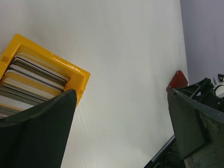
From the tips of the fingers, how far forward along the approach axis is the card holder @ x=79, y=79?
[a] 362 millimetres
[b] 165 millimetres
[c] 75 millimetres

[c]

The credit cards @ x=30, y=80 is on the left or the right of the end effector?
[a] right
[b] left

[b]

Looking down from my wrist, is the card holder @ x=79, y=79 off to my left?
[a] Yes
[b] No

[a]

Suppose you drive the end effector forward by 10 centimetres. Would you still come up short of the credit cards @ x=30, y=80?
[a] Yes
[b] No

[b]

